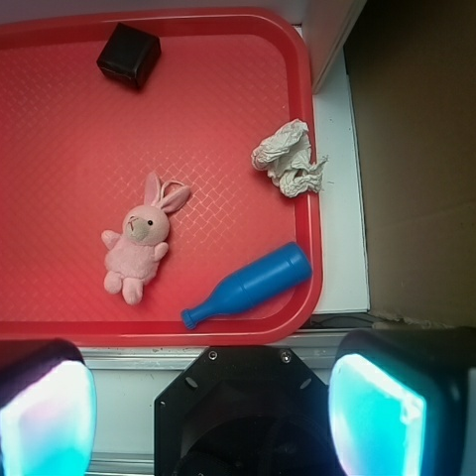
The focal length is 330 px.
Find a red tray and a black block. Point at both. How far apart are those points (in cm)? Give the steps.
Red tray: pixel (17, 119), depth ≈ 28.9 cm
Black block: pixel (129, 55), depth ≈ 26.9 cm
Offset in the image plane ≈ 11.7 cm
Depth offset = 28.9 − 26.9 = 2.0 cm
Total distance = √(offset in the image plane² + depth offset²) = √(11.7² + 2.0²) = 11.9 cm
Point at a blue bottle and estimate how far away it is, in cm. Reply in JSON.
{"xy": [249, 287], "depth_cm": 24.0}
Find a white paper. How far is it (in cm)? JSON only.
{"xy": [288, 158], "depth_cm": 24.8}
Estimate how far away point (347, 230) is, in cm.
27.3
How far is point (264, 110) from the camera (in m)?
0.282
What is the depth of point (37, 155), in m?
0.285
